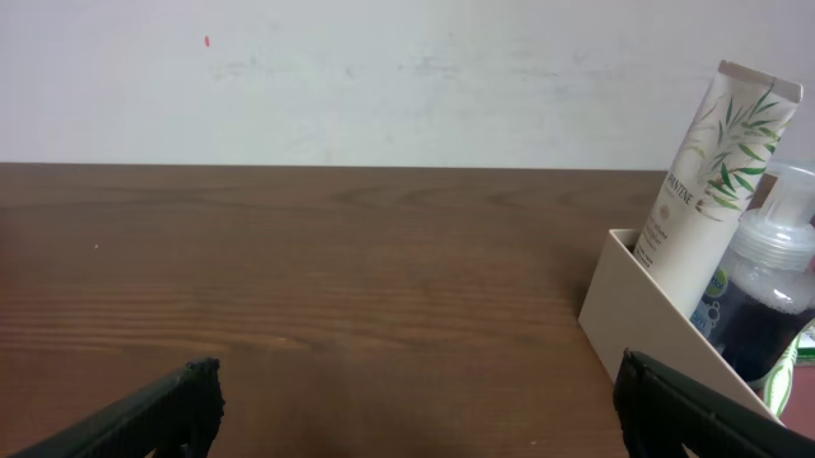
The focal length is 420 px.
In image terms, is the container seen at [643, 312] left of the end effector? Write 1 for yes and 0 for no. 0
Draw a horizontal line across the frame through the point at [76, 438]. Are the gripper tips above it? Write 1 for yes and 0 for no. 1.
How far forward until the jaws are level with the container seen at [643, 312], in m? 0.141 meters.
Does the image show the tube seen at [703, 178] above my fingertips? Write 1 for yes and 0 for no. 1.
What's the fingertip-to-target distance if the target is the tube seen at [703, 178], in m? 0.220 meters.
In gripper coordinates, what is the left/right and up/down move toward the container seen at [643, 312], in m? 0.148 meters right, then 0.090 meters down.
